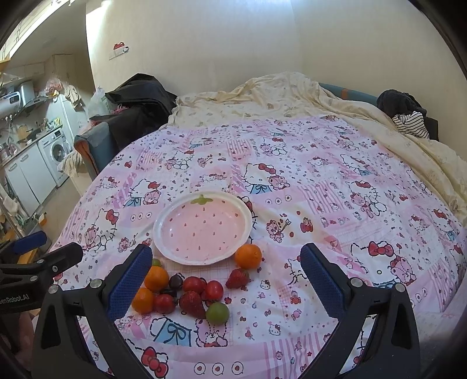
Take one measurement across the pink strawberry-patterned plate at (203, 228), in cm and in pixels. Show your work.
Actual size ≈ 19.5 cm
Edges: (156, 247), (248, 209)
Size in the image = √((248 - 156)² + (247 - 209)²) = 100 px
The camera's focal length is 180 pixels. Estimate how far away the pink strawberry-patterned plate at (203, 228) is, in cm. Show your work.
Distance from the camera = focal length × actual size / size in the image = 180 × 19.5 / 100 = 35.1 cm
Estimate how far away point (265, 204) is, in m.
0.373
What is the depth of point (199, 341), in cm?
17.1
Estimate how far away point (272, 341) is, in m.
0.159
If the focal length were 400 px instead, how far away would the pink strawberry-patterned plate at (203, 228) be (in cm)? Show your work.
Distance from the camera = focal length × actual size / size in the image = 400 × 19.5 / 100 = 78.0 cm
